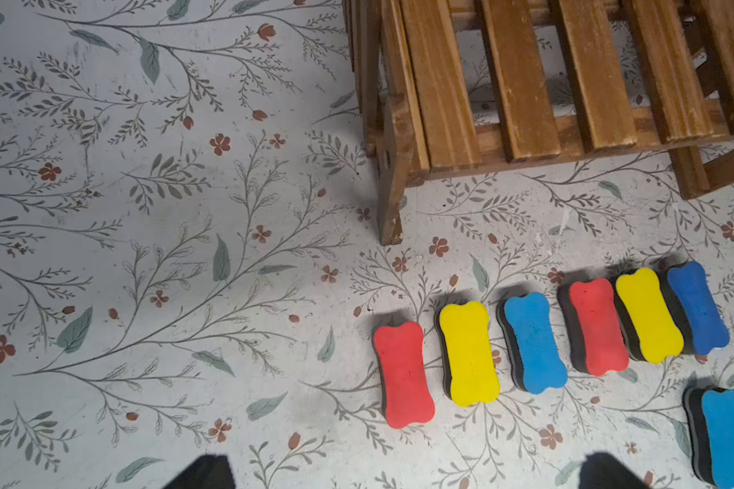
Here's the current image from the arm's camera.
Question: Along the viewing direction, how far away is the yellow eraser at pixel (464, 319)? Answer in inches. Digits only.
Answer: 11.1

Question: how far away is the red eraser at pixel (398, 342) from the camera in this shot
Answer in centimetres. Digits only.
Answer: 27.4

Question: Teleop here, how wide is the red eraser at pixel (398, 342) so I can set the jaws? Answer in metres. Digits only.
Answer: 0.031

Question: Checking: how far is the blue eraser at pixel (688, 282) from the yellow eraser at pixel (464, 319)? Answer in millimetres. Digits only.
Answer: 192

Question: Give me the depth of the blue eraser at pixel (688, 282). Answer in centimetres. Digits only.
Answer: 30.5

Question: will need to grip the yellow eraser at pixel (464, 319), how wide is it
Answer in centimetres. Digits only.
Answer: 3.4

